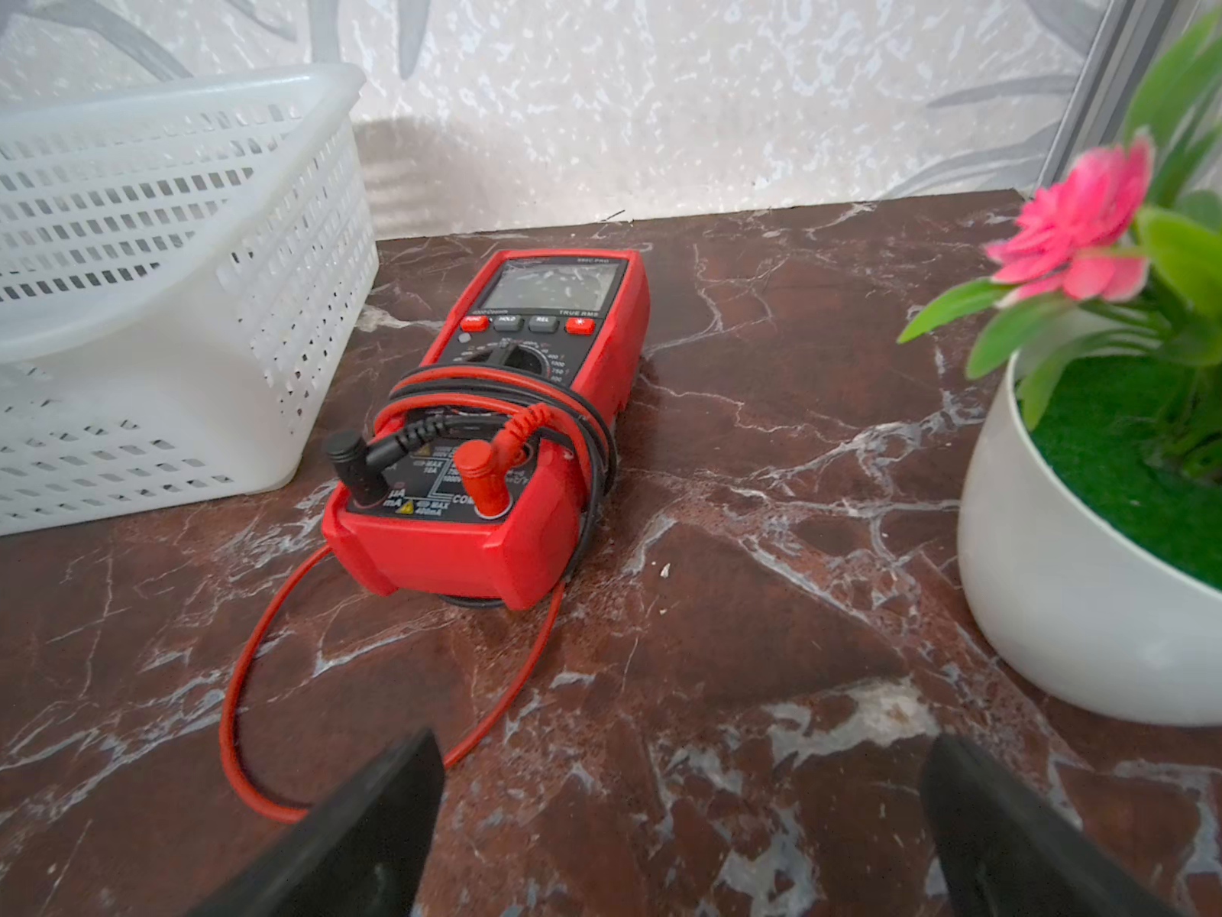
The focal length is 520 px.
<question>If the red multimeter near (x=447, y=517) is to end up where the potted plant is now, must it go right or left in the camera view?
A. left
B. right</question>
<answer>B</answer>
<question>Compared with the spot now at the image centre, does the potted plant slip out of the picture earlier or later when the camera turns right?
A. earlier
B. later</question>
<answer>B</answer>
